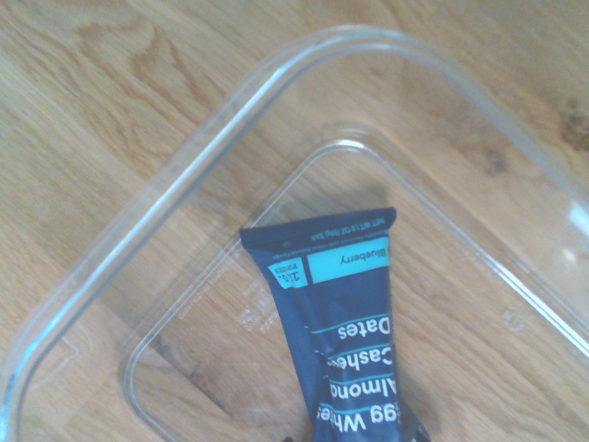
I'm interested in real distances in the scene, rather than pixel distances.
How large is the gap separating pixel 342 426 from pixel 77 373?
115mm

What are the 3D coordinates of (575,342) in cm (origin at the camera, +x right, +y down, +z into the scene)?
(12.5, 5.6, 25.1)

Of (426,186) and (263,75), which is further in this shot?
(426,186)

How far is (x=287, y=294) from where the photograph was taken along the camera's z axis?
0.230 metres

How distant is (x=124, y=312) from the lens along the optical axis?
0.243 metres

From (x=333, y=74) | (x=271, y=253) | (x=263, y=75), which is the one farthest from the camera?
(x=333, y=74)

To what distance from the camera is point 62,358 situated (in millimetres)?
242

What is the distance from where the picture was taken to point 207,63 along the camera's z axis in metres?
0.244

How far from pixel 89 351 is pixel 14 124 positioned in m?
0.102

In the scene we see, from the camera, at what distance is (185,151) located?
0.170m

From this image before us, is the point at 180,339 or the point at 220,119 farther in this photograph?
the point at 180,339

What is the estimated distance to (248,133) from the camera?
0.806ft

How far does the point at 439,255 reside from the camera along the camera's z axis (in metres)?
0.249

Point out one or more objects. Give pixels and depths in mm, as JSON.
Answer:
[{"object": "container", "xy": [176, 183], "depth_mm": 168}, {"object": "bar", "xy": [344, 321], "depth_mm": 226}]

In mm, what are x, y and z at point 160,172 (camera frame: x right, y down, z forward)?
(-59, -19, 244)

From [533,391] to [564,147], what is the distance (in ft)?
0.360

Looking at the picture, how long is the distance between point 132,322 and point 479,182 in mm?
165

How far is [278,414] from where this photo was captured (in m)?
0.246
